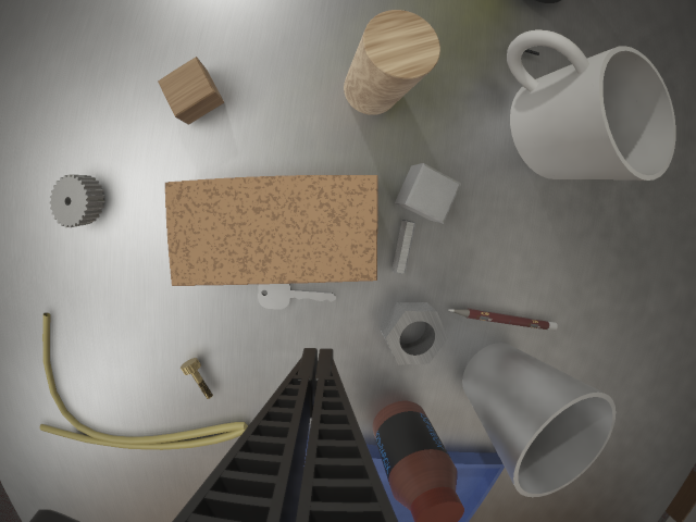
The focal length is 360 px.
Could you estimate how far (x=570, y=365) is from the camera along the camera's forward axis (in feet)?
0.92

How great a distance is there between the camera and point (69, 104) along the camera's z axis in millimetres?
189

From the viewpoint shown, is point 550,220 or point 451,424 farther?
point 451,424

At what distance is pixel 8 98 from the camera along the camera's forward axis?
176 mm

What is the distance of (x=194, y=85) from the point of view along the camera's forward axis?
0.18 meters

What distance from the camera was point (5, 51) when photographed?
16.6 centimetres

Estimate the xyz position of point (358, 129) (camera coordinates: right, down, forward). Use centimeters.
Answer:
(0.7, -8.5, 22.1)

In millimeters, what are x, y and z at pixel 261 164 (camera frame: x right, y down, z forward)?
(-55, -61, 218)

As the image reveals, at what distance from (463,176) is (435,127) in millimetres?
39

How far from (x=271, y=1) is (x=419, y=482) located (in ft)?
1.06

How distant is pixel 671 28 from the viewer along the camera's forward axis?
0.761ft

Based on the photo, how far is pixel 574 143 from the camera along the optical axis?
0.17 meters

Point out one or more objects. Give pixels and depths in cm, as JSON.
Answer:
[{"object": "bottle", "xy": [417, 463], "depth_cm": 19.2}, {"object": "bolt", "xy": [193, 369], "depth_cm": 22.4}, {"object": "box", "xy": [272, 230], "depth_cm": 19.0}, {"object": "cube", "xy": [427, 193], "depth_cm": 20.6}, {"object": "cylinder", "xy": [390, 60], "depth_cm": 14.1}, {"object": "key", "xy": [284, 295], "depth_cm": 23.2}]

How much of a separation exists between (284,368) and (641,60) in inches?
12.50

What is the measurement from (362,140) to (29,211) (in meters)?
0.26

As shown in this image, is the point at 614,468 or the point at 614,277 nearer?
the point at 614,277

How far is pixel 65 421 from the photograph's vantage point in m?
0.23

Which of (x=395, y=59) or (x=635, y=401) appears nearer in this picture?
(x=395, y=59)
